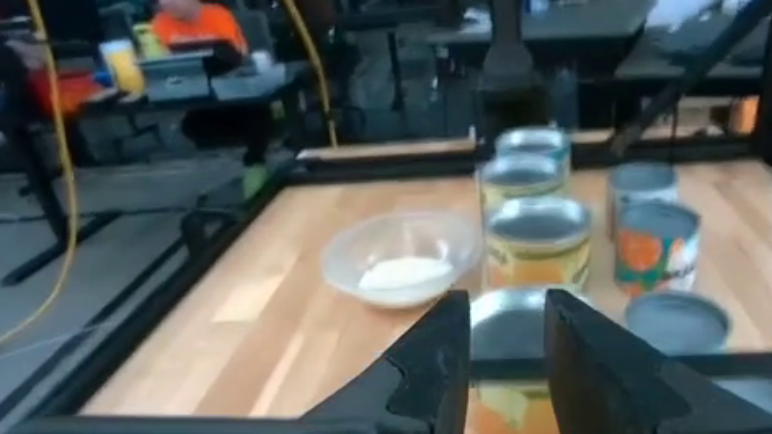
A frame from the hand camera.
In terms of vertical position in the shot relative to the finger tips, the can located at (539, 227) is further up.
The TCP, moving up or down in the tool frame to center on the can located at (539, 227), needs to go 6.5 cm down.
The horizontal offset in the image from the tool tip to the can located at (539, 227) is 4.2 cm to the right.
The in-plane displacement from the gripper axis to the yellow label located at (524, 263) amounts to 3.1 cm to the right and 7.8 cm down.
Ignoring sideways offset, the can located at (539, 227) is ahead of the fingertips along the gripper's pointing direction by 21.5 cm.
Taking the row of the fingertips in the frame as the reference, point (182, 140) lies above it.
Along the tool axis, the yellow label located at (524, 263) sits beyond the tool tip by 19.1 cm.
